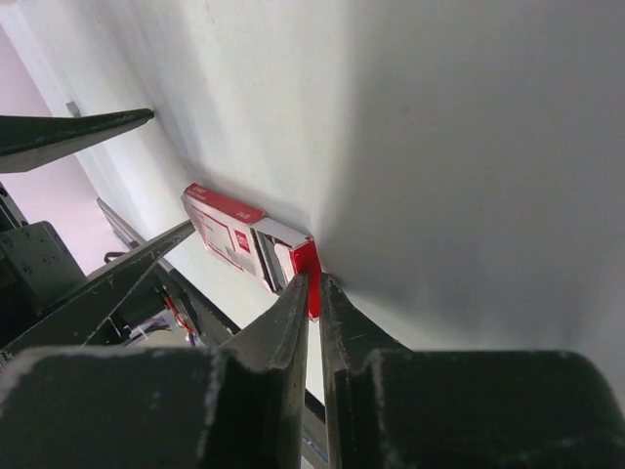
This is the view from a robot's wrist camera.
Please compare point (370,42) and point (27,265) and say which is nearer to the camera. Tell me briefly.
=> That's point (370,42).
Depth estimate for point (76,319), please. (Unit: mm) Tell me briefly.
=> The camera is 158 mm from point (76,319).
From where the camera is, is point (453,285) the more distant one compared to point (440,47)? Reply YES or NO.
=> YES
How far off is point (123,192) from whoever took this picture in mm? Tell me briefly.
=> Close to 445 mm.
Tell me the distance from the camera to point (497,36). (Unit: mm) Tell me briefly.
=> 59 mm from the camera.
